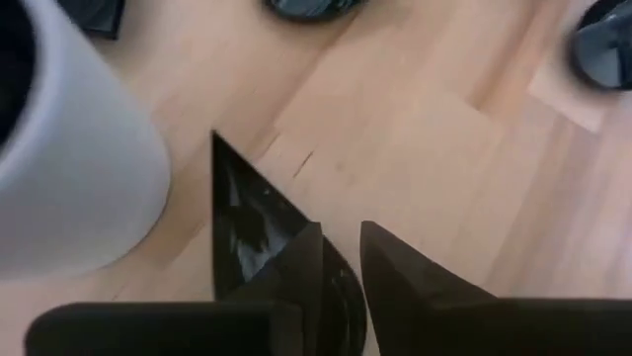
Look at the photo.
1. How far to the left or right of where the gripper is pointing is the glossy black teardrop-shaped plate @ (x=260, y=222)? Measure in centimetres. Just the number. Positive means left.
3.1
2. Robot, how far forward along the tool axis is the glossy black teardrop-shaped plate @ (x=260, y=222) from your fingertips? Measure in centimetres. Just the number.
1.3
